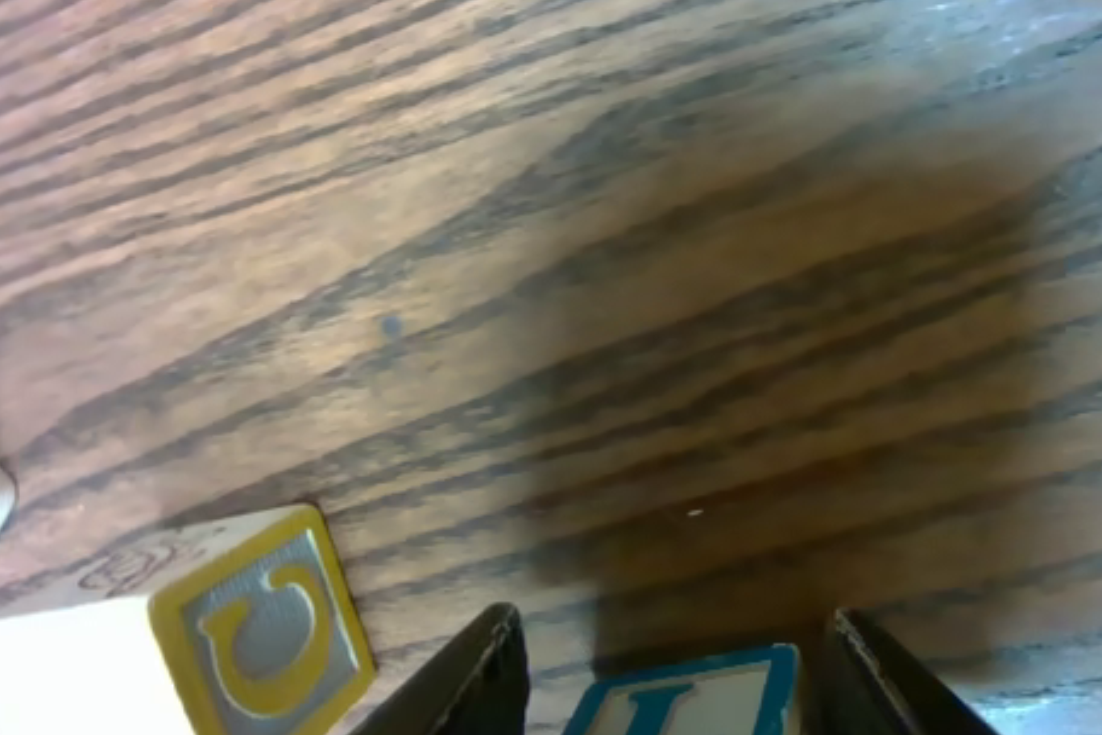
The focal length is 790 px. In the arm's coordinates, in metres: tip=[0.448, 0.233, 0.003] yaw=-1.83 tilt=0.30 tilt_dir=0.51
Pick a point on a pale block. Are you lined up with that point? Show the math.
Pale block: pixel (685, 728)
Going straight down, the gripper lands at: (682, 613)
Offset right in the image ≈ 0.004 m
Offset up in the image ≈ -0.004 m
Image right, in the arm's axes = (cos(yaw), sin(yaw)) = (cos(-1.83), sin(-1.83)) = (-0.256, -0.967)
Image up, in the arm's axes = (-sin(yaw), cos(yaw)) = (0.967, -0.256)
Move = offset right × image right + offset up × image up = 0.004 × (-0.256, -0.967) + (-0.004) × (0.967, -0.256) = (-0.005, -0.003) m
Target = tip + move = (0.448, 0.233) + (-0.005, -0.003) = (0.443, 0.230) m
Distance to move = √((-0.005)² + (-0.003)²) = 0.006 m
Lined up (within 0.02 m)? 0.006 < 0.02, so yes
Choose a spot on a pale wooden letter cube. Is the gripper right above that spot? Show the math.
Pale wooden letter cube: pixel (175, 668)
Going straight down, the gripper lands at: (682, 613)
Offset right in the image ≈ -0.052 m
Offset up in the image ≈ 0.003 m
Image right, in the arm's axes = (cos(yaw), sin(yaw)) = (cos(-1.83), sin(-1.83)) = (-0.256, -0.967)
Image up, in the arm's axes = (-sin(yaw), cos(yaw)) = (0.967, -0.256)
Move = offset right × image right + offset up × image up = -0.052 × (-0.256, -0.967) + 0.003 × (0.967, -0.256) = (0.016, 0.050) m
Target = tip + move = (0.448, 0.233) + (0.016, 0.050) = (0.464, 0.283) m
Distance to move = √(0.016² + 0.050²) = 0.052 m
Lined up (within 0.02 m)? 0.052 ≥ 0.02, so no
